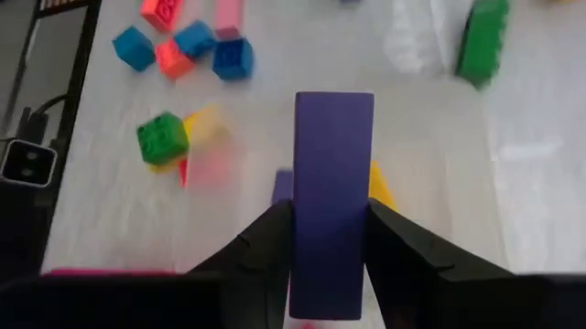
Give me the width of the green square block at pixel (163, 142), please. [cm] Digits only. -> 3.5
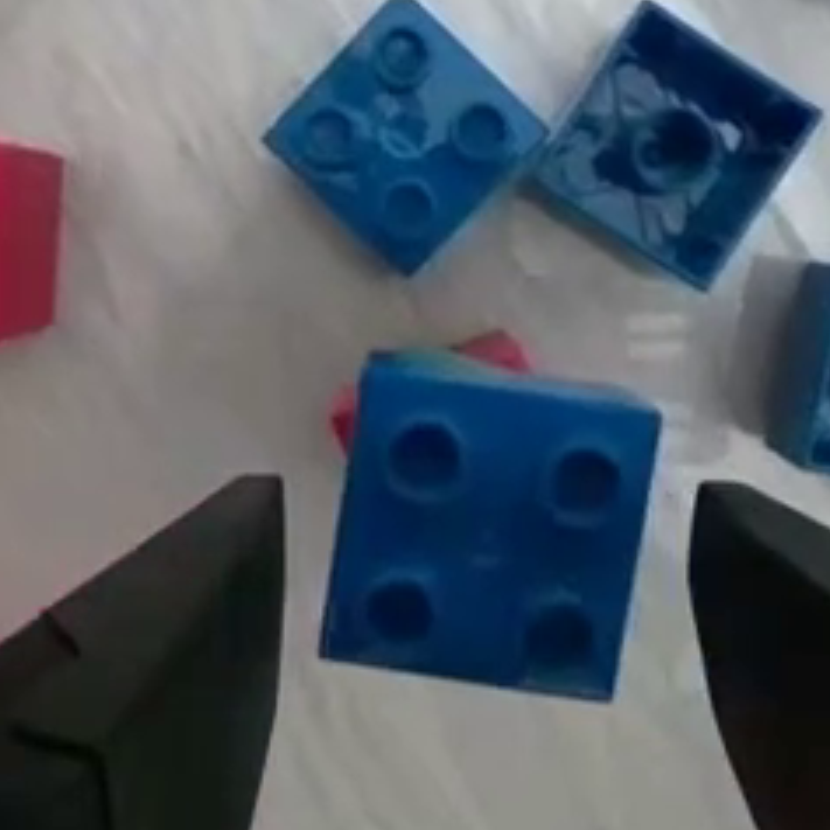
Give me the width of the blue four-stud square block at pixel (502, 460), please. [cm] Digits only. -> 2.9
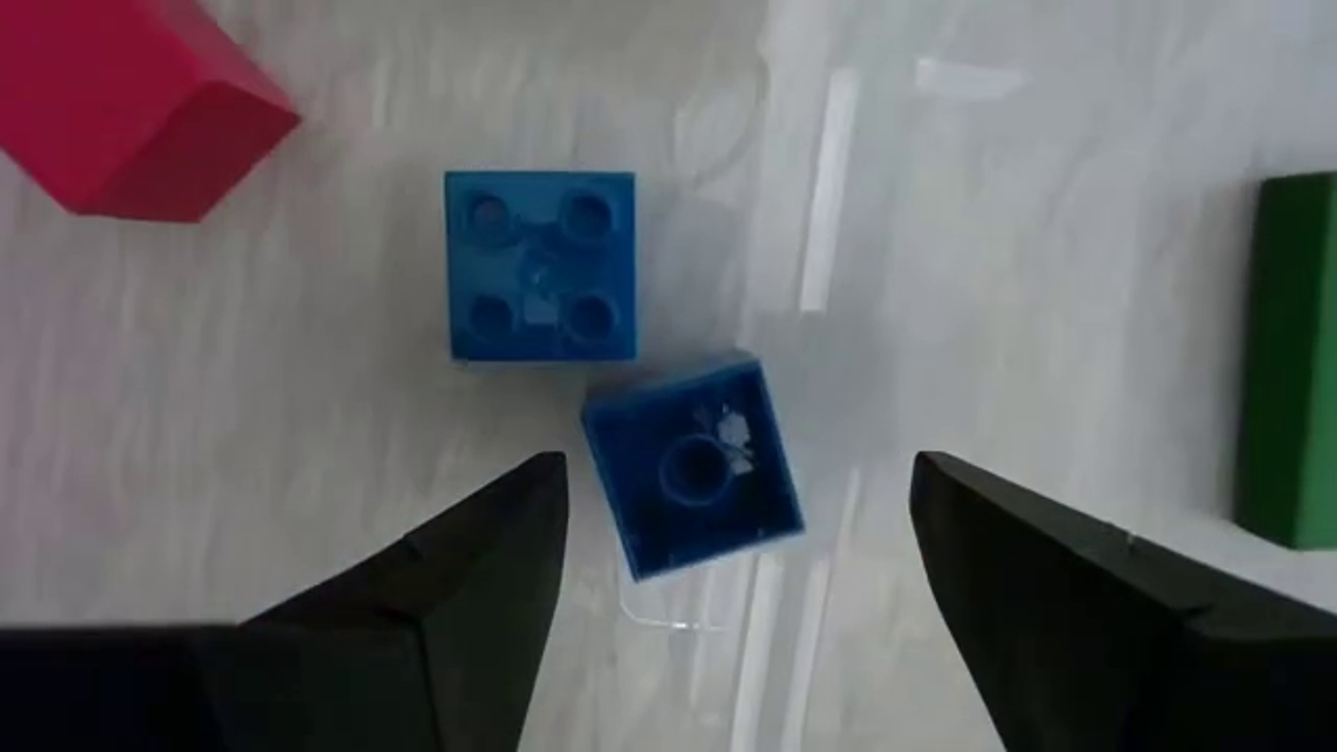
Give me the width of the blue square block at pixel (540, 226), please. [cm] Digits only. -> 3.1
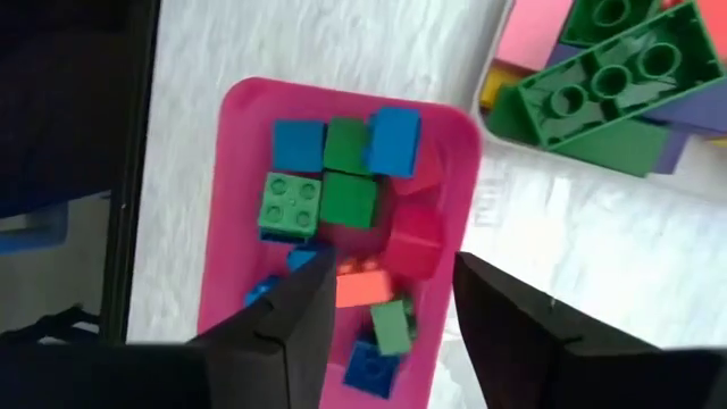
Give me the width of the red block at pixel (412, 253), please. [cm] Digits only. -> 2.8
